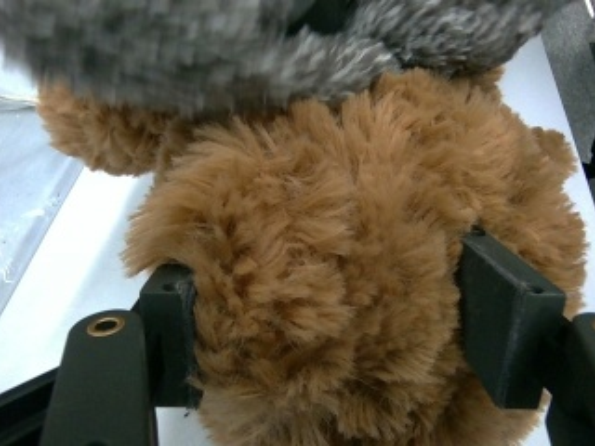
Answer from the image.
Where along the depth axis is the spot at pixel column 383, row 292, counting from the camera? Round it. 8cm.
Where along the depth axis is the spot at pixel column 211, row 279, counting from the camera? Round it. 7cm.
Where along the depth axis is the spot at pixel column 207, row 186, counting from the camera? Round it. 8cm.
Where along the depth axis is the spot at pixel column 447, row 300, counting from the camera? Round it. 8cm.
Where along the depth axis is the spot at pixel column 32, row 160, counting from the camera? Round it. 27cm.
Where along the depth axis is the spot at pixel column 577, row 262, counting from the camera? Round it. 9cm.
